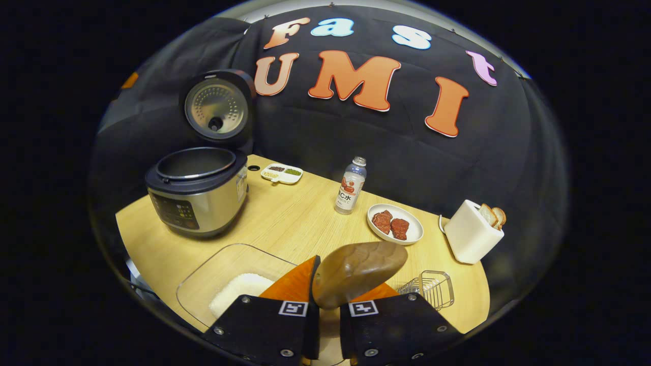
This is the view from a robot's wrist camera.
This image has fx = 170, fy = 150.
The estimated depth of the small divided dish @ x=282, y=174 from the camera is 665 mm.
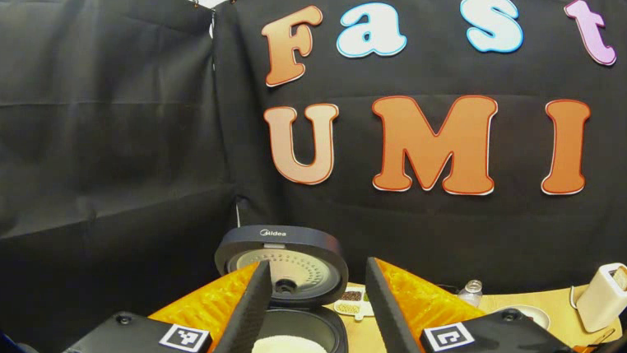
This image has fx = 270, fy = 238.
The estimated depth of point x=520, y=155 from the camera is 523 mm.
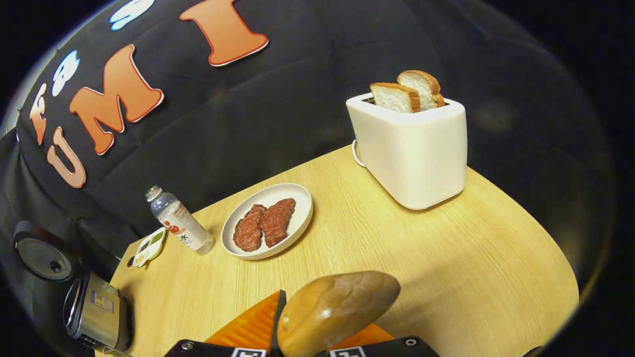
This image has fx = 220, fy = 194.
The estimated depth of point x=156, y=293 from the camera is 312 mm.
